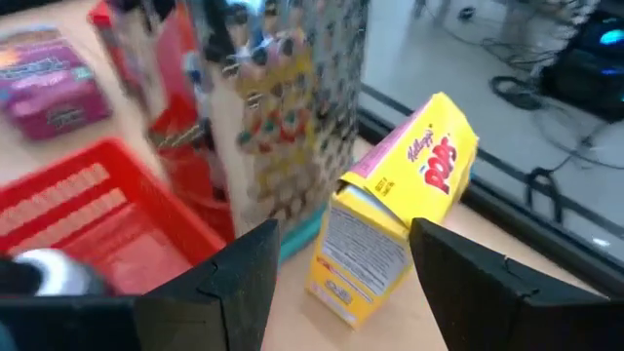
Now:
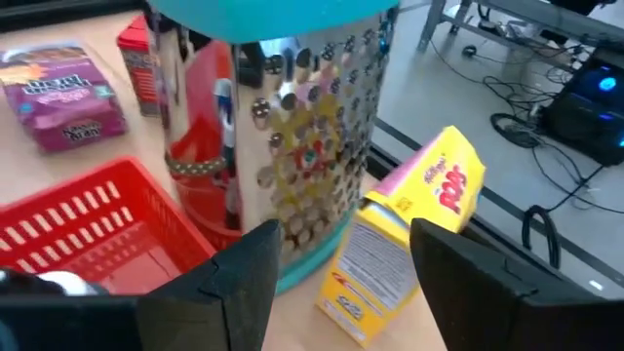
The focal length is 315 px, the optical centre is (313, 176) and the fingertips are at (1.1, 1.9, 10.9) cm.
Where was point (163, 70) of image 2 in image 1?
[131, 48]
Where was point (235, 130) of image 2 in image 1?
[209, 97]
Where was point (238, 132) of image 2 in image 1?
[212, 97]
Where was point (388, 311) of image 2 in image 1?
[375, 296]
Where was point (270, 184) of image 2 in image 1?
[252, 150]
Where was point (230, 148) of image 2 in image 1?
[207, 119]
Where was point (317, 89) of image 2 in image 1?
[289, 42]
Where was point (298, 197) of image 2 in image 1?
[284, 163]
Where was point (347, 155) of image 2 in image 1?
[333, 117]
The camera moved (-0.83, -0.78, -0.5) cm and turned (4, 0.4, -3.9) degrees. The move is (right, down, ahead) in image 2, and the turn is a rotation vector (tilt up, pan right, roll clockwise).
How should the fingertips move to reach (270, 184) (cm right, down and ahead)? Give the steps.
In image 1: (252, 150)
Lens distortion: small
Corrected for the turn = (252, 150) rotated by (-4, -0.4, 3.9) degrees = (251, 168)
Shift in x = 251 - 270 = -19 px
Pixels from centre = 251 - 313 = -62 px
Depth = (focal length * move right - pixels from centre * move ahead) / shift = (315 * (-0.83) - (-62) * (-0.5)) / (-19) = (-261.45 - 31) / (-19) = -292.45 / (-19) = 15.4 cm
Right of the camera = (x - centre x) * depth / focal length = (270 - 313) * 15.4 / 315 = -2.1 cm
Down from the camera = (y - centre y) * depth / focal length = (184 - 176) * 15.4 / 315 = 0.4 cm
From the fingertips = (right, down, depth) - fingertips = (-2.1, 0.4, 15.4) - (1.1, 1.9, 10.9) = (-3.2, -1.5, 4.5) cm
Would closing now pinch that exact spot? no
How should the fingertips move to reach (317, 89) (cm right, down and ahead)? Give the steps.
In image 1: (289, 42)
Lens distortion: small
Corrected for the turn = (289, 42) rotated by (-4, -0.4, 3.9) degrees = (296, 66)
Shift in y = 66 - 89 = -23 px
Pixels from centre = 66 - 176 = -110 px
Depth = (focal length * move down - pixels from centre * move ahead) / shift = (315 * (-0.78) - (-110) * (-0.5)) / (-23) = (-245.7 - 55) / (-23) = -300.7 / (-23) = 13.1 cm
Right of the camera = (x - centre x) * depth / focal length = (317 - 313) * 13.1 / 315 = 0.2 cm
Down from the camera = (y - centre y) * depth / focal length = (89 - 176) * 13.1 / 315 = -3.6 cm
From the fingertips = (right, down, depth) - fingertips = (0.2, -3.6, 13.1) - (1.1, 1.9, 10.9) = (-0.9, -5.5, 2.2) cm
Would closing now pinch that exact spot? no
